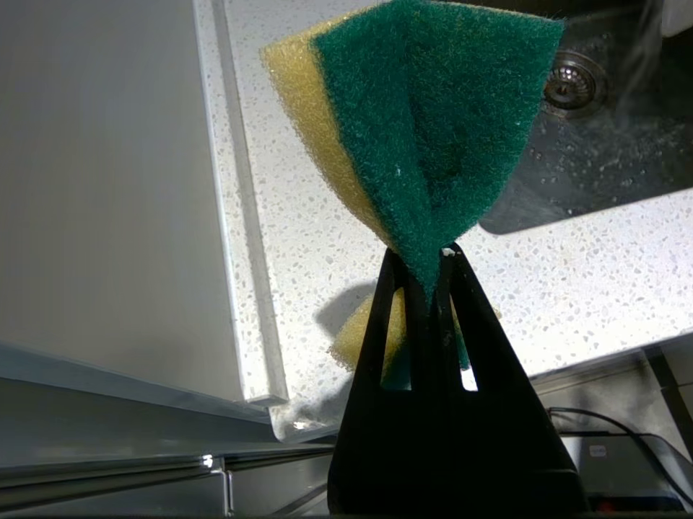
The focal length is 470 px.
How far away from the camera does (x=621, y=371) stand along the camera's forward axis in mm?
1039

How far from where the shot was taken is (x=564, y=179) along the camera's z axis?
58.6 centimetres

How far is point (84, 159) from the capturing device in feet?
0.60

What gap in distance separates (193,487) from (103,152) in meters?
0.20

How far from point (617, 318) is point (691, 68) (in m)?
0.55

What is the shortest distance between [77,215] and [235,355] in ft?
0.40

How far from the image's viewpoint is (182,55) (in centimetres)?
33.0

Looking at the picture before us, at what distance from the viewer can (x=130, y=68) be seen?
24.6 centimetres

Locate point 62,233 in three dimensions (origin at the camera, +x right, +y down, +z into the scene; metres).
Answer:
(-0.093, -0.009, 0.160)

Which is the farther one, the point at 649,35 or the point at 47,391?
the point at 649,35

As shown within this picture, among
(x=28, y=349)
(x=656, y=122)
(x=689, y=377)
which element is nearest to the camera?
(x=28, y=349)

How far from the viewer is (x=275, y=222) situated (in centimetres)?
35.2

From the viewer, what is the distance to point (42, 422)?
0.16 m

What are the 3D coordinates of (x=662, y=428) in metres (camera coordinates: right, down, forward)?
(0.710, 0.381, 0.977)

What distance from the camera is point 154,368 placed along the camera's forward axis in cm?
18.8

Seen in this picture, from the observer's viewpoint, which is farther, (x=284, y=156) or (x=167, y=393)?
(x=284, y=156)

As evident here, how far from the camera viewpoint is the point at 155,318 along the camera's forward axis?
0.655 feet

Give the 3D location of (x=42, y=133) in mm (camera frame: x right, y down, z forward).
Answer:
(-102, -42, 165)

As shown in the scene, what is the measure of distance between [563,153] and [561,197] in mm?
70

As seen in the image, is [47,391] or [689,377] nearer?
[47,391]

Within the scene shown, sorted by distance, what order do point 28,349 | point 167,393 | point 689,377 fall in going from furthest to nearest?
point 689,377
point 167,393
point 28,349

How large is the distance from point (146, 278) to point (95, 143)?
0.06m

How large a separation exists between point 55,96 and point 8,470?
127mm
